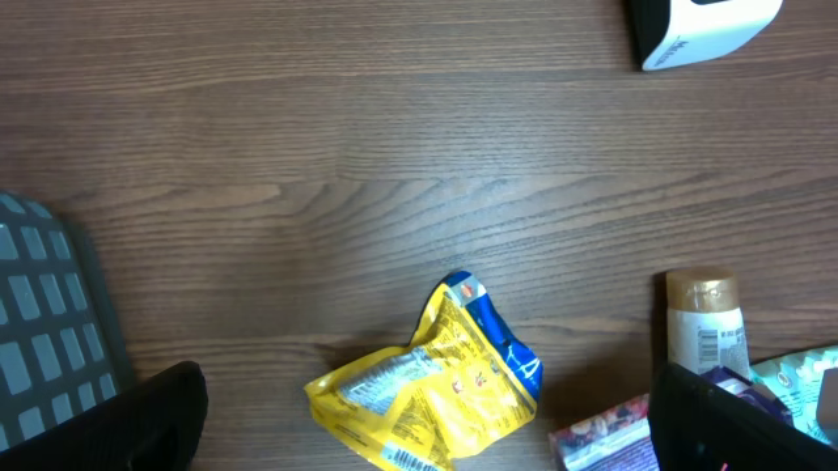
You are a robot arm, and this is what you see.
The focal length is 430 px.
1. In the hand cam, gripper up or down to aim squarely at the yellow packet at pixel [432, 398]?
Down
2. How far must the arm move sideways so the gripper is aligned with the yellow packet at pixel [432, 398]?
10 millimetres to the right
3. Compute the distance along the gripper's forward axis from the finger tips to the yellow packet at pixel [432, 398].
~165 millimetres
